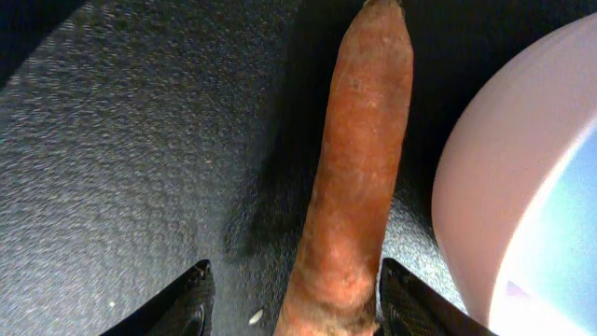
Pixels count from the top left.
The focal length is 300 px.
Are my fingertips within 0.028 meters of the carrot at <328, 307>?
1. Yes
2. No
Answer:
1. Yes
